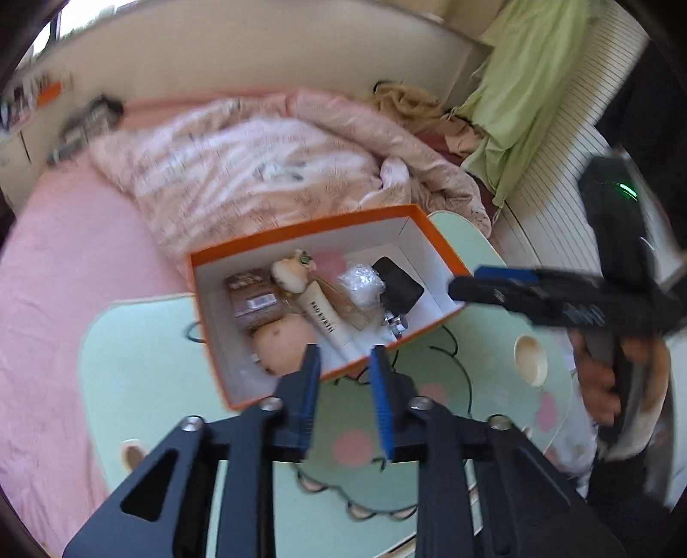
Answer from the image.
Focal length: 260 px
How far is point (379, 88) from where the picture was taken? 0.856 m
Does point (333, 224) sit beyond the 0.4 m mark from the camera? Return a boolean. false
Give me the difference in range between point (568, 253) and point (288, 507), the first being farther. 0.401 m
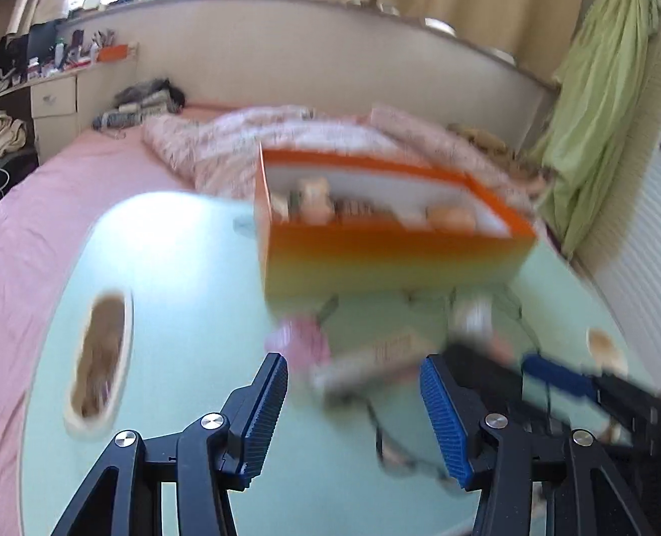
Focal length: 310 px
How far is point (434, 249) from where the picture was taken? 0.209 m
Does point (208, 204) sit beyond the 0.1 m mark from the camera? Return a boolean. true
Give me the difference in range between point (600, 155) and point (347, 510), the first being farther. 0.448 m
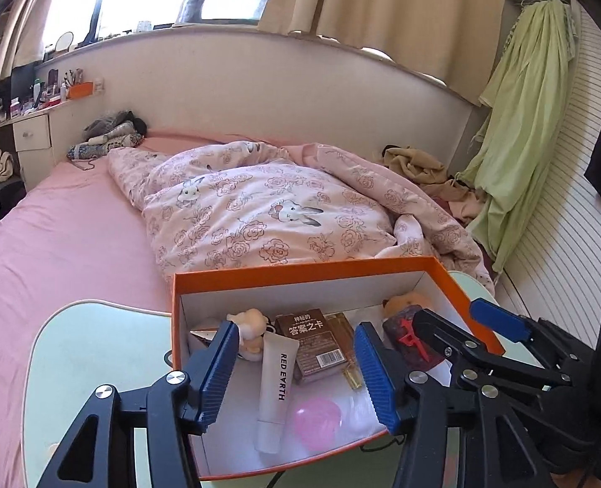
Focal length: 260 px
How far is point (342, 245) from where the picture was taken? 0.369 m
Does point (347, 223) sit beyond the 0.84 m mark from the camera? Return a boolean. false
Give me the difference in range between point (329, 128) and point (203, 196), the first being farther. 0.689 m
